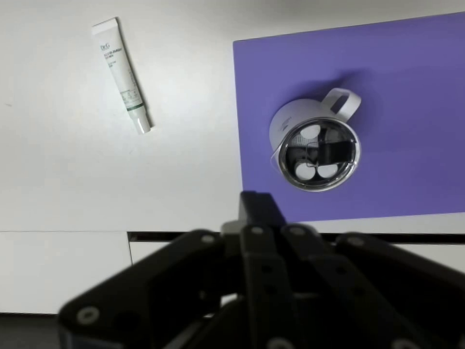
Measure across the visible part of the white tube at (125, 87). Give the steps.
Actual size ≈ 14.1 cm
Opposite edges: (104, 22), (140, 133)
Apparent size = √((140 − 104)² + (133 − 22)²) = 117 px
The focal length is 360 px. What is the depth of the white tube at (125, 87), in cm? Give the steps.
Depth = focal length × actual size / apparent size = 360 × 14.1 / 117 = 43.4 cm
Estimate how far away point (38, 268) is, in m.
0.607
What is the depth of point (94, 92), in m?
0.474
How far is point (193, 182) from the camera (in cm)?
51.5
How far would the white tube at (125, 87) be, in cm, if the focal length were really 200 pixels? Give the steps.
Depth = focal length × actual size / apparent size = 200 × 14.1 / 117 = 24.1 cm
